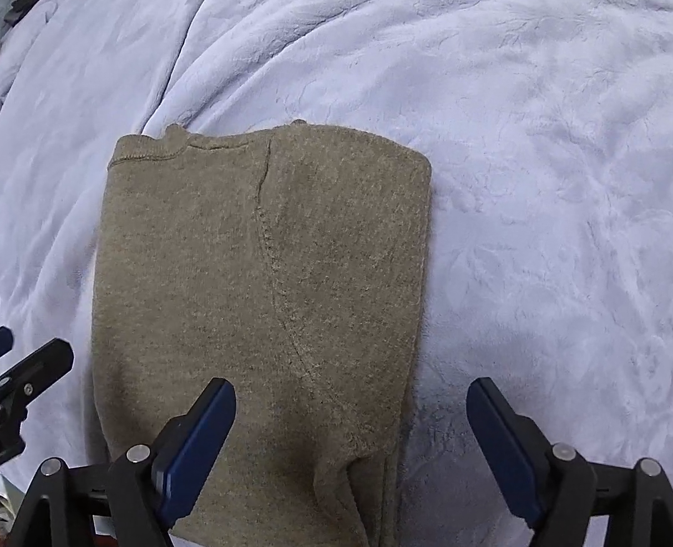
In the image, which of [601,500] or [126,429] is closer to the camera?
[601,500]

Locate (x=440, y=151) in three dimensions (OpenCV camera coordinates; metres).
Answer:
(0.065, -0.078, 0.200)

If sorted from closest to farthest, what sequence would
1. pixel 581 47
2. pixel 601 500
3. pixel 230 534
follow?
pixel 601 500 < pixel 230 534 < pixel 581 47

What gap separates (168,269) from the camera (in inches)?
7.55

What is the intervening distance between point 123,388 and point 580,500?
23.3cm

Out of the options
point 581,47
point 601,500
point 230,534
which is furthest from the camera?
point 581,47

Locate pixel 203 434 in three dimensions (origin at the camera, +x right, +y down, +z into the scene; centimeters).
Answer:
(-4.0, 4.7, 8.7)

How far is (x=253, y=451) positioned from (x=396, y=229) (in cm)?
14.0

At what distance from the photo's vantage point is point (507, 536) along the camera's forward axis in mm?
151

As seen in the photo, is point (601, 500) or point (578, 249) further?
point (578, 249)

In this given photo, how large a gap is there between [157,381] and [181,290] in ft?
0.192

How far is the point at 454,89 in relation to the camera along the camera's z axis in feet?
0.649

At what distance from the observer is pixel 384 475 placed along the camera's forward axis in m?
0.160

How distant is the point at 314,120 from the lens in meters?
0.216

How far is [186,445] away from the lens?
3.03 inches

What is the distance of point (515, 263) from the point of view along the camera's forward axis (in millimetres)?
181

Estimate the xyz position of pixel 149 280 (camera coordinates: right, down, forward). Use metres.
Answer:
(-0.117, 0.003, 0.191)

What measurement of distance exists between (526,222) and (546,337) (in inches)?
2.75

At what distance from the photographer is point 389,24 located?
0.215 metres

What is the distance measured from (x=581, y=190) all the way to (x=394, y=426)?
0.187 metres

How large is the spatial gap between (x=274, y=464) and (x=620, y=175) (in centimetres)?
28.4

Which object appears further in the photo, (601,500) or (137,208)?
(137,208)

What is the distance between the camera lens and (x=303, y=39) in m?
0.232
